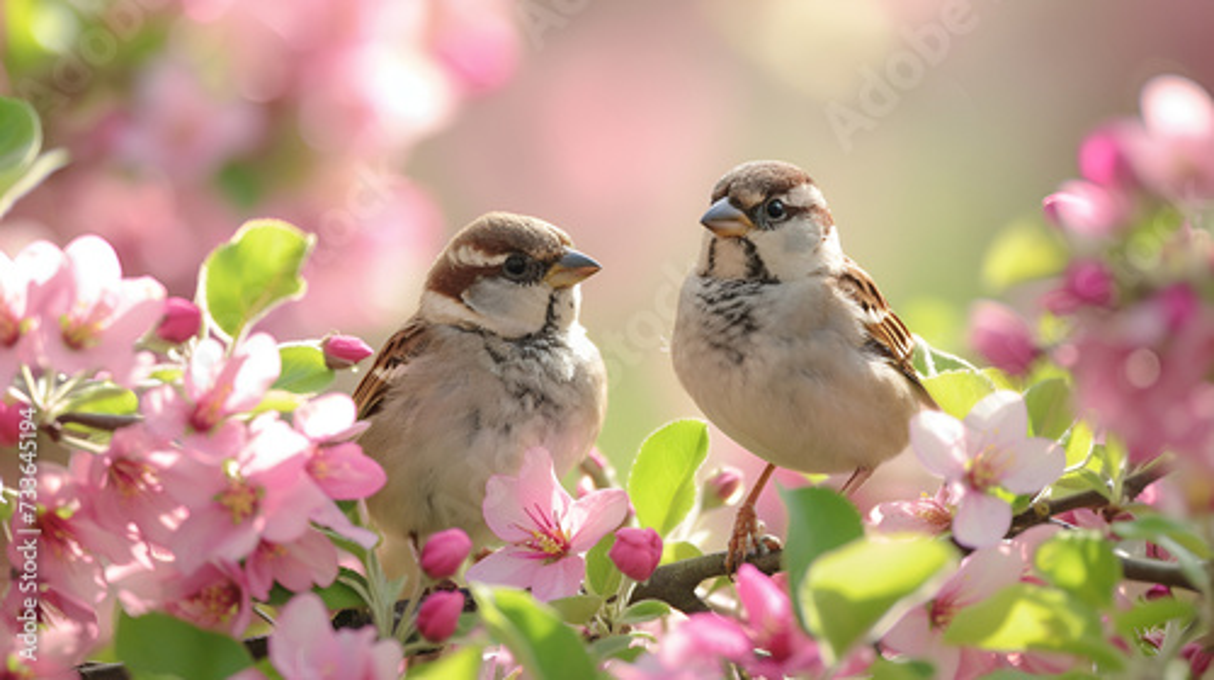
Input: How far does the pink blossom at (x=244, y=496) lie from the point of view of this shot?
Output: 57 cm.
